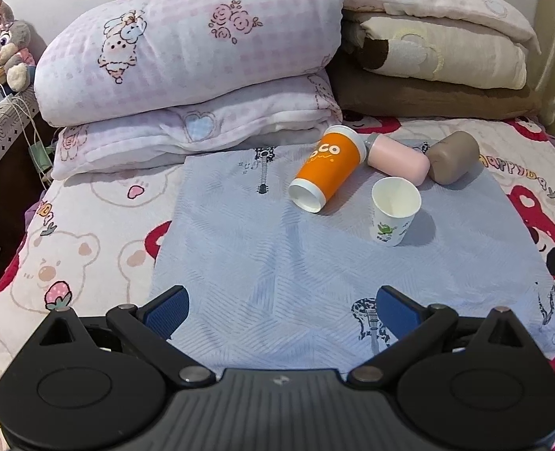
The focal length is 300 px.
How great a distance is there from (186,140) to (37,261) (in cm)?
39.7

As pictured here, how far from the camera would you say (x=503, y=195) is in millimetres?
440

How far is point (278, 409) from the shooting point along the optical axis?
51 mm

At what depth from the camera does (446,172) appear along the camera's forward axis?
0.437 m

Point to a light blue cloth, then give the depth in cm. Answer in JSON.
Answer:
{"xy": [276, 260], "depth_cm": 40.4}

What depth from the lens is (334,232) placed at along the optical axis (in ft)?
1.409

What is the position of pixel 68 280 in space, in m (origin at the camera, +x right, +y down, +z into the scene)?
(-0.366, 0.099, 0.415)

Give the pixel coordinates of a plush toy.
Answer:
[7,43]

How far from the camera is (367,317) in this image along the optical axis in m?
0.333

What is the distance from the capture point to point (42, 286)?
0.404 m

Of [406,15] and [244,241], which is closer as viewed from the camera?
[244,241]

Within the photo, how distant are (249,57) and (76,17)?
996 millimetres

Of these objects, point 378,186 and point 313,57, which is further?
point 313,57

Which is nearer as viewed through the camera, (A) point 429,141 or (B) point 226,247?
(B) point 226,247

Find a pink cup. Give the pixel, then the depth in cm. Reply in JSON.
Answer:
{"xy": [398, 160], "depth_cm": 45.3}

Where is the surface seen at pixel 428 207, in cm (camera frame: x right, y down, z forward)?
(25.0, -2.9, 44.1)

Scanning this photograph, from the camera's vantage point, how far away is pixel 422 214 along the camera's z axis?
1.425ft

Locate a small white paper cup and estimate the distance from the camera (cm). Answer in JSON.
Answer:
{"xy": [394, 212], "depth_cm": 37.4}

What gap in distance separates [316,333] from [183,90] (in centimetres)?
44.5

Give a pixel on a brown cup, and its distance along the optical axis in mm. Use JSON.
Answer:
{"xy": [454, 156], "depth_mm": 424}

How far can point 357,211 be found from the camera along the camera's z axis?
1.480 feet

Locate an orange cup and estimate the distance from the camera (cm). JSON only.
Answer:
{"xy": [326, 170], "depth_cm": 42.7}

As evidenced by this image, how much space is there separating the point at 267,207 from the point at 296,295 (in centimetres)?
16.3
